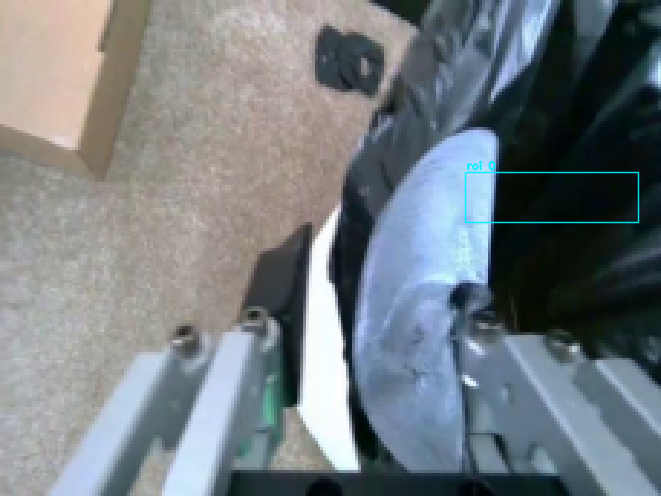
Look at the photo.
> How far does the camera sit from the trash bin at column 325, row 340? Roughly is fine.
332 millimetres
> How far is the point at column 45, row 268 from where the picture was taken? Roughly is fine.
276 millimetres
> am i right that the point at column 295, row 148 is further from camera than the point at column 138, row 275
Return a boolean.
true
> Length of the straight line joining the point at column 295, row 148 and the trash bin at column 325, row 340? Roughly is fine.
157 millimetres
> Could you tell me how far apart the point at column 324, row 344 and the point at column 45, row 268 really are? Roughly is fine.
245 millimetres
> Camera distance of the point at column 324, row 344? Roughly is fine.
331 millimetres
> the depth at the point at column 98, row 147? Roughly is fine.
280 millimetres
